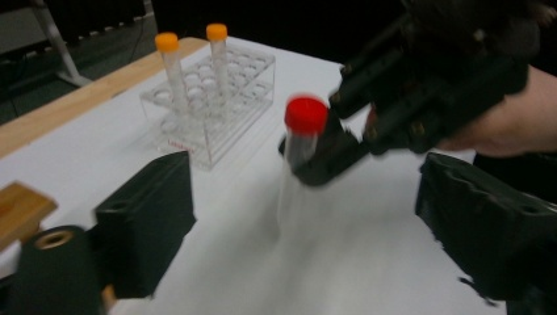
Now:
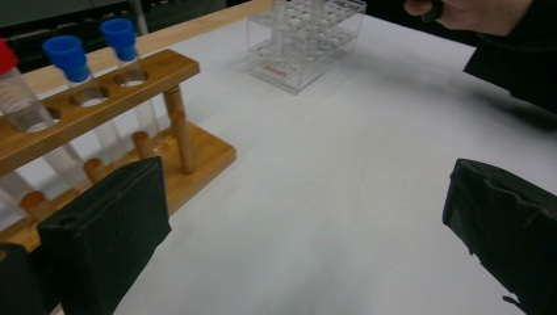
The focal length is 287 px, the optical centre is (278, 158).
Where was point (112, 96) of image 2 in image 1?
out of view
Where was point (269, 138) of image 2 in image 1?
hidden
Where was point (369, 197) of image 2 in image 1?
[290, 301]
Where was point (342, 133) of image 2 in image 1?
[260, 214]
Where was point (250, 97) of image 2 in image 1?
hidden
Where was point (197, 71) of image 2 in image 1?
[55, 207]
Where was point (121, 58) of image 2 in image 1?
out of view
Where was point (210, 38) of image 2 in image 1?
[116, 106]
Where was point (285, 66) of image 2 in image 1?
[193, 142]
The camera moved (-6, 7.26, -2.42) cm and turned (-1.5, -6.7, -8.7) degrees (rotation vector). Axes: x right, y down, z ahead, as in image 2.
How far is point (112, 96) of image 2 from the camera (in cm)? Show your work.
Match in image 1: out of view, so can't triangulate
Depth by eye ~ 17.7 cm
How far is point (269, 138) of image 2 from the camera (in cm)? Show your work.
Match in image 1: hidden, so can't triangulate
Depth by eye ~ 28.9 cm
